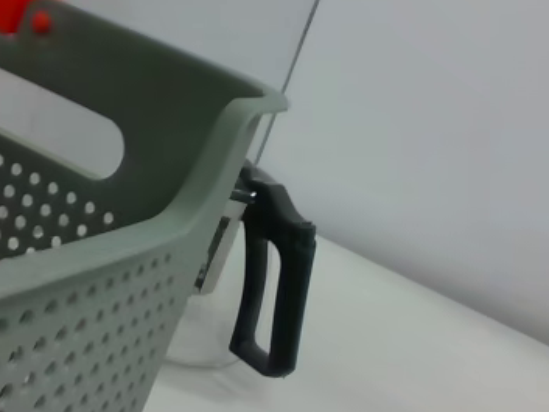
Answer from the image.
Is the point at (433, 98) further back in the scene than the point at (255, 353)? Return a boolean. true
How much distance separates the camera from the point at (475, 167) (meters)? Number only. 0.916
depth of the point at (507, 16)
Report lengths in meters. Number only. 0.889
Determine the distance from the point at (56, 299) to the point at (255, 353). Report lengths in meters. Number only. 0.331
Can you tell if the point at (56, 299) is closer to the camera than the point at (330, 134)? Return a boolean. true
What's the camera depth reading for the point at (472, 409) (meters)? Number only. 0.672
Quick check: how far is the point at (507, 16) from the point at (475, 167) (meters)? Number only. 0.140
